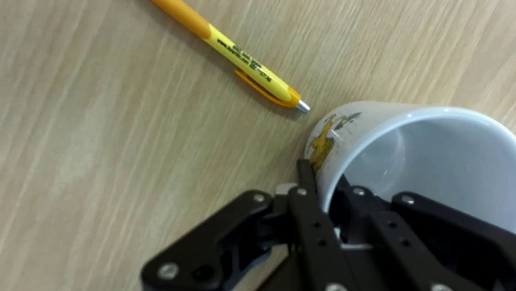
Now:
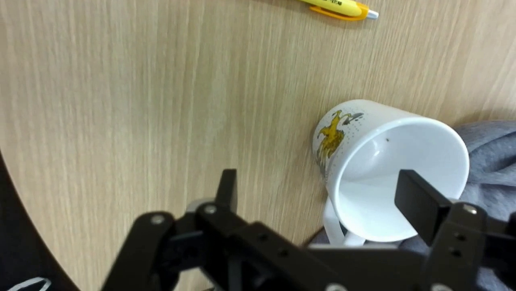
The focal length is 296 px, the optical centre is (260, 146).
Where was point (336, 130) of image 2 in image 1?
moved
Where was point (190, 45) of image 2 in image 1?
[70, 57]
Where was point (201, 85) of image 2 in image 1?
[70, 111]
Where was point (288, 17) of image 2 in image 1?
[207, 69]
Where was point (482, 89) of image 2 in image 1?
hidden
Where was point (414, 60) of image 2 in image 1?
hidden
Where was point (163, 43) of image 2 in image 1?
[32, 42]
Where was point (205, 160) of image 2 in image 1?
[45, 211]
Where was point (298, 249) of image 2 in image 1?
on the gripper
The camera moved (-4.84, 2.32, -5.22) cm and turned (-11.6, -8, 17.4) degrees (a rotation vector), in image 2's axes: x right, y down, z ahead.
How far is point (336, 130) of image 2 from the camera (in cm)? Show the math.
Match in image 1: it moved, so can't triangulate
Depth ≈ 21.8 cm
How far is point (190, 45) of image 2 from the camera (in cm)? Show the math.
Match in image 1: (70, 57)
Lens distortion: small
With the camera's turn undone = (70, 57) rotated by (11.6, 8, -17.4) degrees = (88, 54)
Parallax in x = 88 − 190 = -102 px
Pixels from centre = 88 − 260 = -172 px
Depth = (focal length × move right − pixels from centre × move ahead) / parallax = (296 × (-4.84) − (-172) × (-5.22)) / (-102) = (-1432.64 − 897.84) / (-102) = -2330.48 / (-102) = 22.8 cm
